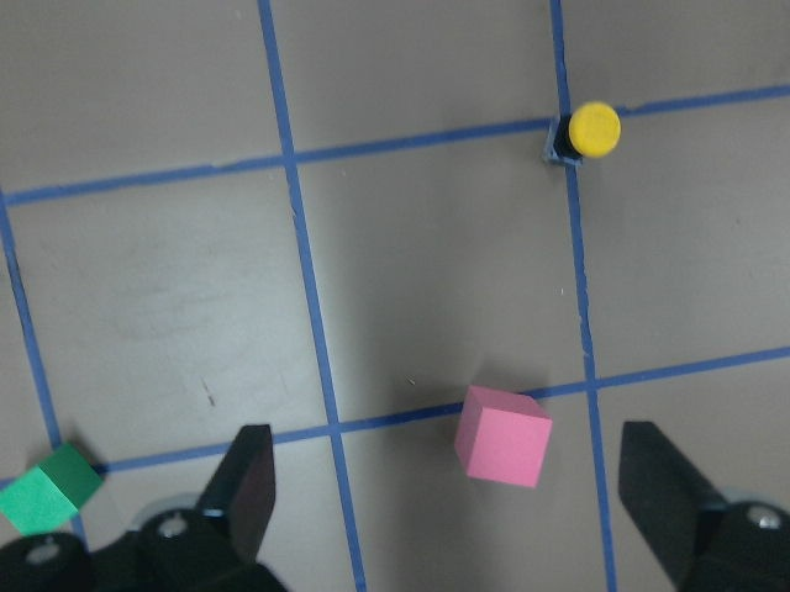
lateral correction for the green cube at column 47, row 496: left
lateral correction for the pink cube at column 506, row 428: right
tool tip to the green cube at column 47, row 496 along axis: 25.0 cm
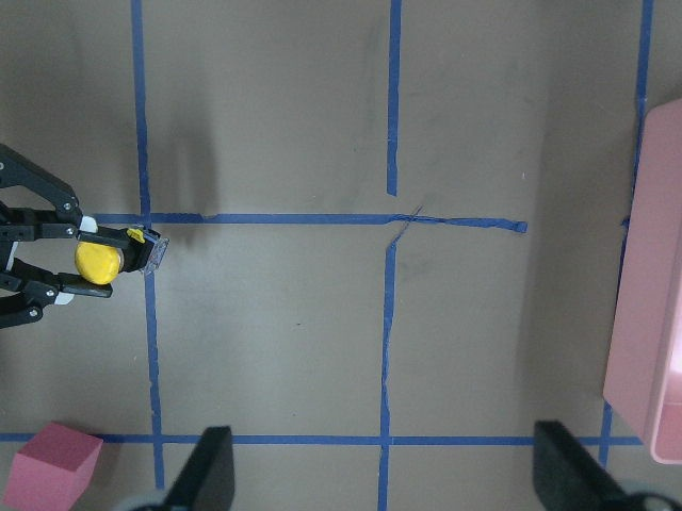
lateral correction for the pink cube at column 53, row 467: left
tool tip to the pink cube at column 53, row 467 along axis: 28.3 cm
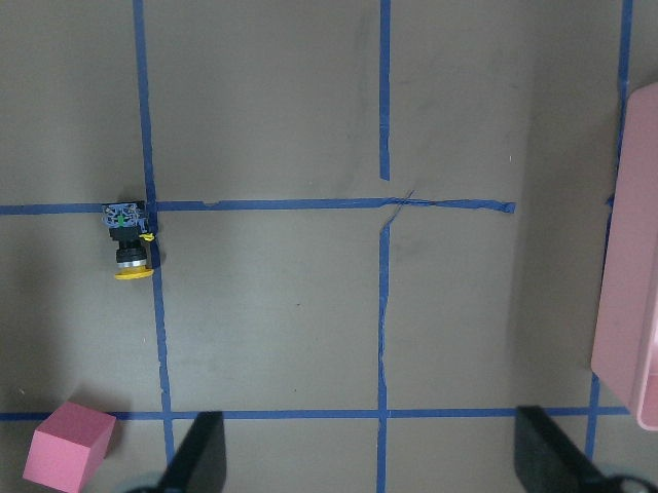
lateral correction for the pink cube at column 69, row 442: left
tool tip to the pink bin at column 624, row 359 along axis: 28.6 cm
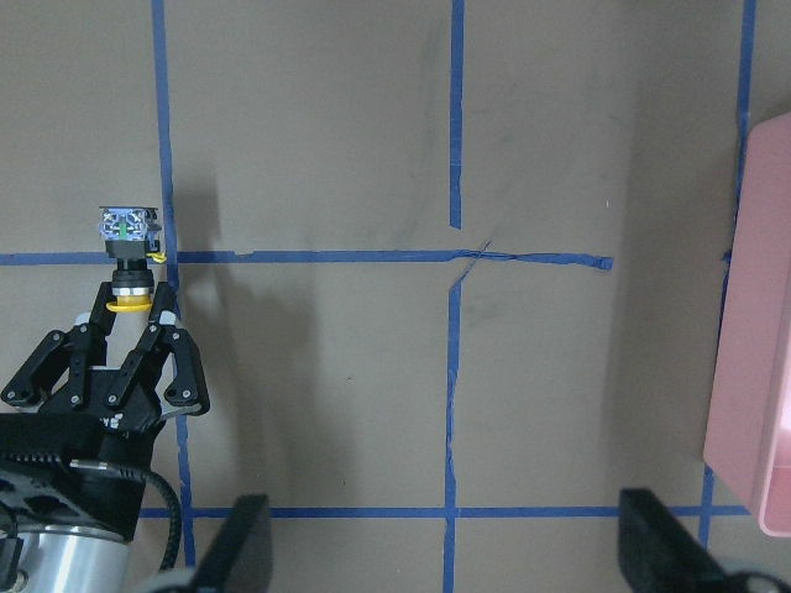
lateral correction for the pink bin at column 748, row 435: right
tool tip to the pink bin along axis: 27.7 cm
